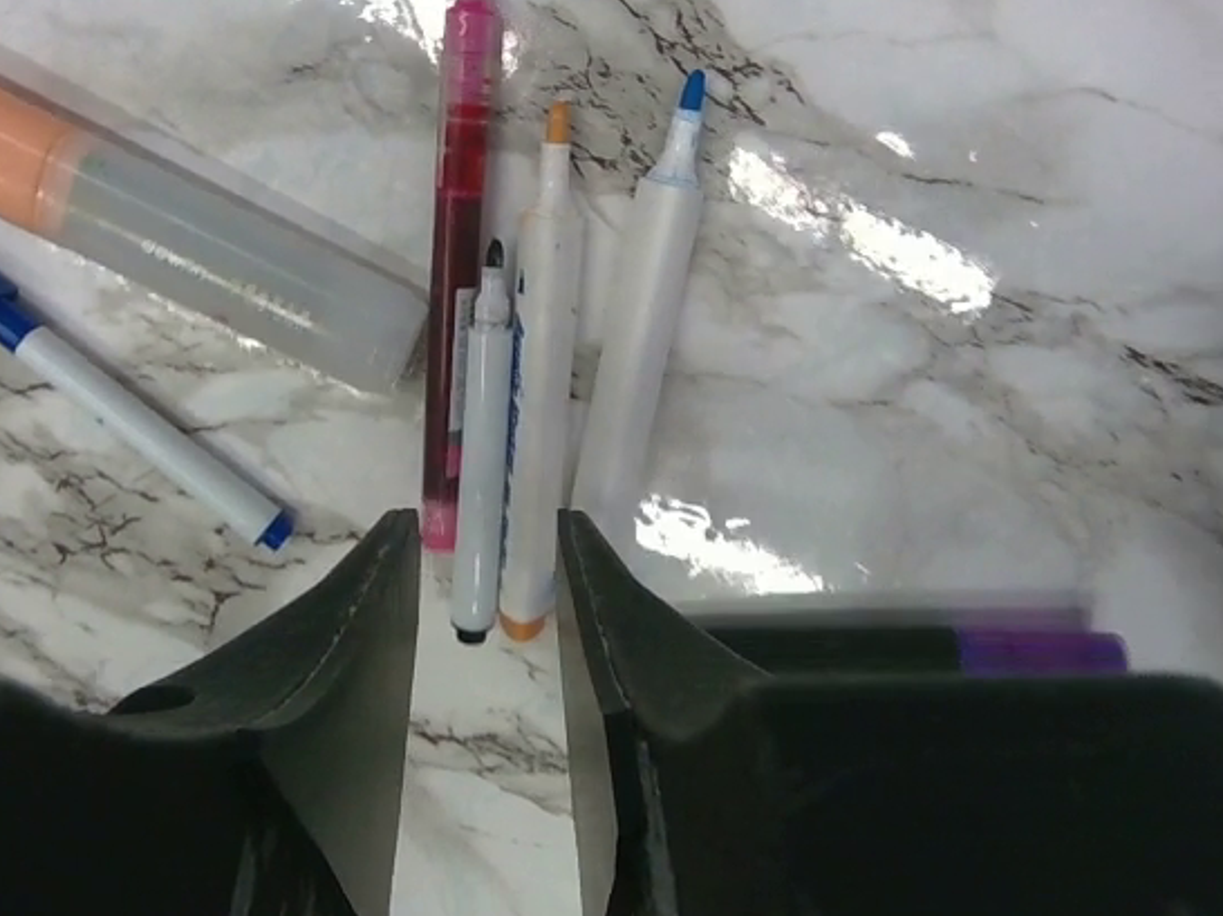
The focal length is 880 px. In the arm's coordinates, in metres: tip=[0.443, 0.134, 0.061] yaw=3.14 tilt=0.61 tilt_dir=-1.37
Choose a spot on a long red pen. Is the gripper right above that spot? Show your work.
Long red pen: at (475, 27)
Where the gripper would land: (516, 464)
Error right in the picture ≈ -0.006 m
Error up in the picture ≈ 0.084 m
Picture right, in the arm's axes = (cos(yaw), sin(yaw)) = (cos(3.14), sin(3.14)) = (-1.000, 0.002)
Picture up, in the arm's axes = (-sin(yaw), cos(yaw)) = (-0.002, -1.000)
Move = error right × picture right + error up × picture up = -0.006 × (-1.000, 0.002) + 0.084 × (-0.002, -1.000) = (0.006, -0.084) m
Goal = tip + move = (0.443, 0.134) + (0.006, -0.084) = (0.449, 0.050) m
Length of the move = √(0.006² + (-0.084)²) = 0.084 m
Lined up (within 0.02 m)? 0.084 ≥ 0.02, so no
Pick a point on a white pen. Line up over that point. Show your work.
White pen: at (489, 337)
Where the gripper would land: (516, 464)
Error right in the picture ≈ -0.004 m
Error up in the picture ≈ 0.027 m
Picture right, in the arm's axes = (cos(yaw), sin(yaw)) = (cos(3.14), sin(3.14)) = (-1.000, 0.002)
Picture up, in the arm's axes = (-sin(yaw), cos(yaw)) = (-0.002, -1.000)
Move = error right × picture right + error up × picture up = -0.004 × (-1.000, 0.002) + 0.027 × (-0.002, -1.000) = (0.004, -0.027) m
Goal = tip + move = (0.443, 0.134) + (0.004, -0.027) = (0.447, 0.107) m
Length of the move = √(0.004² + (-0.027)²) = 0.027 m
Lined up already (within 0.02 m)? 0.027 ≥ 0.02, so no
